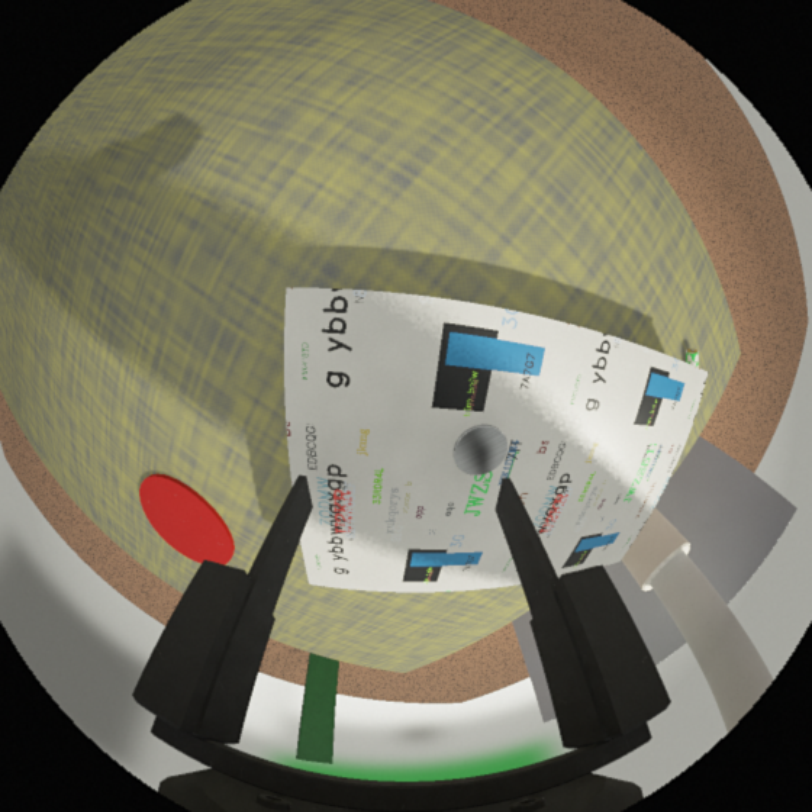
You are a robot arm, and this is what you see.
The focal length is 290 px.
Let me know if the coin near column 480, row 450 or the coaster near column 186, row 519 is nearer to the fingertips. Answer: My pick is the coin.
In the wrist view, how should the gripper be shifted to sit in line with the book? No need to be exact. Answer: Needs 1 centimetre to the right and 4 centimetres up to point at the book.
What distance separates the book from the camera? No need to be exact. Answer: The depth is 10 centimetres.
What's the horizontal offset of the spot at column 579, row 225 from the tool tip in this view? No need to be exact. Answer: About 9 centimetres to the right.
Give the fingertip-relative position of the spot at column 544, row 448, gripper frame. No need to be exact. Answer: About 6 centimetres to the right, 1 centimetre up and 1 centimetre forward.
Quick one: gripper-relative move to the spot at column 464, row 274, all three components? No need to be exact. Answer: 3 centimetres to the right, 8 centimetres up and 5 centimetres forward, relative to the hand.
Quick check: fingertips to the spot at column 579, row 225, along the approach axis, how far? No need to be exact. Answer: Roughly 5 centimetres ahead of the tips.
